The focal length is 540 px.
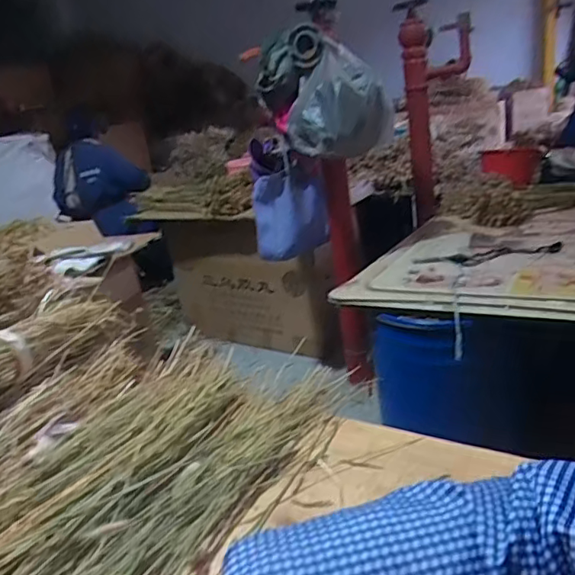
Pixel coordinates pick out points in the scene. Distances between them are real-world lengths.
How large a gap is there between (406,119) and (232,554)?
2163mm

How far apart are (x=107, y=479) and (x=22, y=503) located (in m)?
0.08

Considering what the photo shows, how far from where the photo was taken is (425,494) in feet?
1.22

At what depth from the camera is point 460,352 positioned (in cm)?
110.4

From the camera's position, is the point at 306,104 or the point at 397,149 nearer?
the point at 306,104

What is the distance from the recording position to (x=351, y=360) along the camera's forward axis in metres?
1.83

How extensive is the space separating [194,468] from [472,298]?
74.6 cm

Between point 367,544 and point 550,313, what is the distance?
840 mm

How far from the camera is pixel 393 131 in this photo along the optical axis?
2.35 meters

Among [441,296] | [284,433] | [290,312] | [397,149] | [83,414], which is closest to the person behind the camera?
[284,433]

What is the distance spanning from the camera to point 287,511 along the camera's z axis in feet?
1.84

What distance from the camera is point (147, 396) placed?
73.2cm

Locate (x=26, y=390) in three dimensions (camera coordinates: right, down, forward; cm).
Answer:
(-34.8, 13.8, 71.7)

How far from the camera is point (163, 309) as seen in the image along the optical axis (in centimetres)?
268.9

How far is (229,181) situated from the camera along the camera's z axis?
2.06 m

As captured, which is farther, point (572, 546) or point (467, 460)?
point (467, 460)

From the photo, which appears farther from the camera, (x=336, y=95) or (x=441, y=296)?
(x=336, y=95)

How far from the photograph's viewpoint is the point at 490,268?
4.157 feet

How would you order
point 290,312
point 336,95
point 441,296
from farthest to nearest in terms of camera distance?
point 290,312, point 336,95, point 441,296

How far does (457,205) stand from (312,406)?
1302 millimetres

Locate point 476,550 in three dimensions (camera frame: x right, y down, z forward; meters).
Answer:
(0.114, 0.160, 0.326)

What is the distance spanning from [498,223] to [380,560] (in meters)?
1.50

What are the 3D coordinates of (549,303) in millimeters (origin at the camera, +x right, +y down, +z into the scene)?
(514, 31, 1057)
